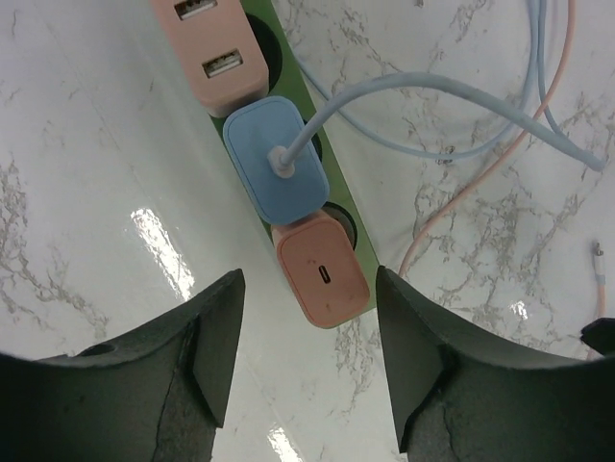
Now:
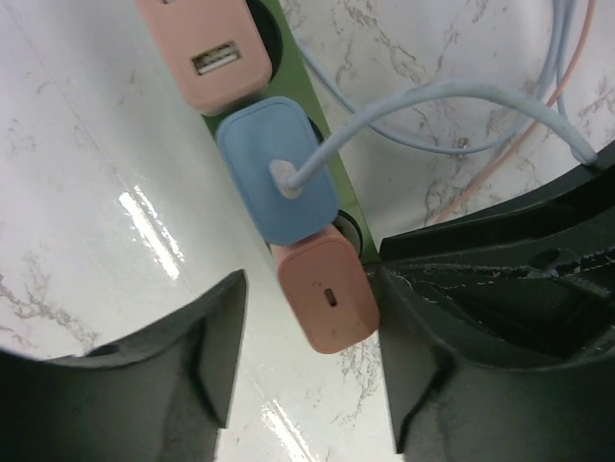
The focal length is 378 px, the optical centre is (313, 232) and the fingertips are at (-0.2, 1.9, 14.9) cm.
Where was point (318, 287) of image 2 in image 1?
[313, 264]
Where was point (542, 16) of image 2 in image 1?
[520, 37]
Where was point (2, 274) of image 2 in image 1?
[27, 259]
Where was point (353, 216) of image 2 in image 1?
[348, 210]
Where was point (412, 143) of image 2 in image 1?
[401, 148]
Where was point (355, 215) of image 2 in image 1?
[349, 209]
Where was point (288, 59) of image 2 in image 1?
[287, 70]
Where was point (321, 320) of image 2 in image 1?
[316, 296]
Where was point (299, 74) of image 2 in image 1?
[297, 83]
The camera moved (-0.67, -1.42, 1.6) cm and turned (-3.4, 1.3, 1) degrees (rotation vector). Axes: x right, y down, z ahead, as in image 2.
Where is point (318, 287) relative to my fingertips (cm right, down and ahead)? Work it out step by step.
In image 1: (313, 264)
Lens distortion: small
Corrected for the turn = (313, 264) rotated by (3.4, -1.3, -1) degrees = (305, 242)
Shift in y = 242 − 287 = -45 px
Pixels from centre = 242 − 232 = 10 px
Depth = (focal length × move down − pixels from centre × move ahead) / shift = (378 × (-1.42) − 10 × 1.6) / (-45) = (-536.76 − 16) / (-45) = -552.76 / (-45) = 12.3 cm
Right of the camera = (x − centre x) × depth / focal length = (318 − 313) × 12.3 / 378 = 0.2 cm
Down from the camera = (y − centre y) × depth / focal length = (287 − 232) × 12.3 / 378 = 1.8 cm
Offset = (right, down, depth) − fingertips = (0.2, 1.8, 12.3) − (-0.2, 1.9, 14.9) = (0.4, -0.1, -2.6) cm
Between the fingers? no
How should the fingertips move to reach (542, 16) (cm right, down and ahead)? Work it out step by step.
In image 1: (520, 37)
Lens distortion: small
Corrected for the turn = (520, 37) rotated by (3.4, -1.3, -1) degrees = (512, 7)
Shift in x = 512 − 542 = -30 px
Pixels from centre = 512 − 313 = 199 px
Depth = (focal length × move right − pixels from centre × move ahead) / shift = (378 × (-0.67) − 199 × 1.6) / (-30) = (-253.26 − 318.4) / (-30) = -571.66 / (-30) = 19.1 cm
Right of the camera ≈ 11.8 cm
Down from the camera ≈ -11.1 cm
Offset = (right, down, depth) − fingertips = (11.8, -11.1, 19.1) − (-0.2, 1.9, 14.9) = (12.0, -13.0, 4.2) cm
Between the fingers? no
